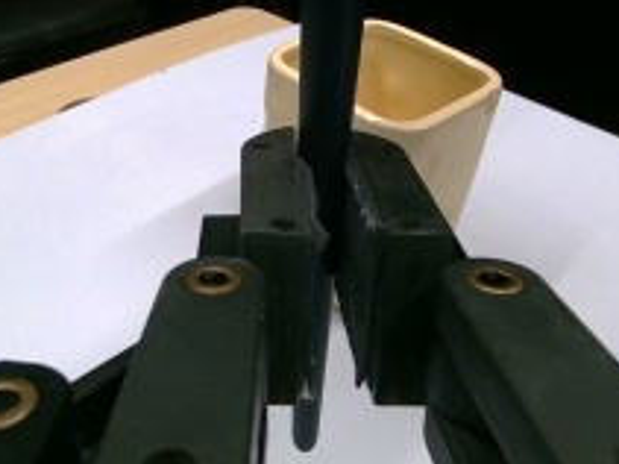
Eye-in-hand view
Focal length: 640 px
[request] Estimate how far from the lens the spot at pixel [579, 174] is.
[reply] ~42.8 centimeters.
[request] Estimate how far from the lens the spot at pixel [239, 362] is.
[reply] ~6.1 centimeters.
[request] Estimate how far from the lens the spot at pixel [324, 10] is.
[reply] ~7.7 centimeters.
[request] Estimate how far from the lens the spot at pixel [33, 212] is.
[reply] ~34.5 centimeters.
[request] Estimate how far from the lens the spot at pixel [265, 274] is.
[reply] ~8.1 centimeters.
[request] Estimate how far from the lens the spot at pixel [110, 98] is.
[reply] ~43.9 centimeters.
